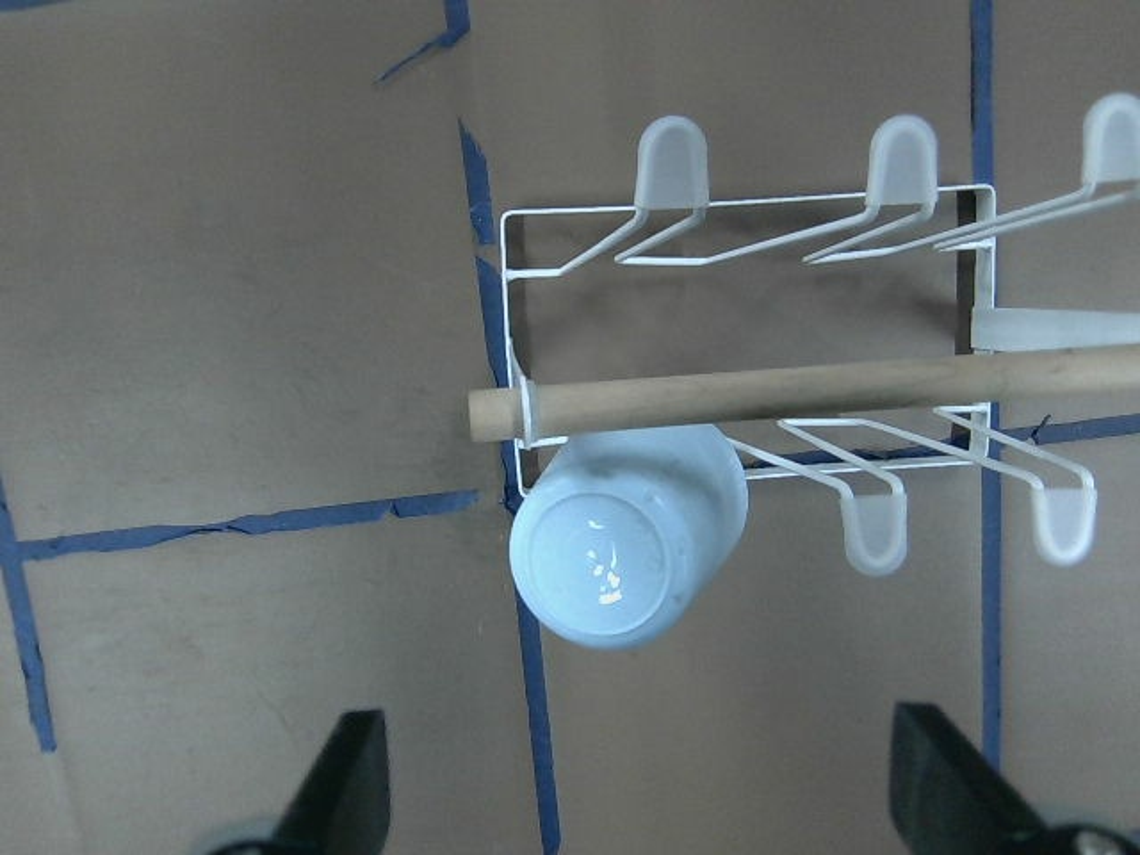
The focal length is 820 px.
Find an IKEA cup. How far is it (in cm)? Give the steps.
Location: (631, 517)
Opposite edges: (549, 466), (706, 583)
Span in pixels = √((706 − 549)² + (583 − 466)²) = 196 px
True span ≈ 5.6 cm
Distance = focal length × true span / span in pixels = 820 × 5.6 / 196 = 23.4 cm
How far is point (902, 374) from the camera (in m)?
0.208
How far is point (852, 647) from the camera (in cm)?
42.2
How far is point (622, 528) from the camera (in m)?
0.220
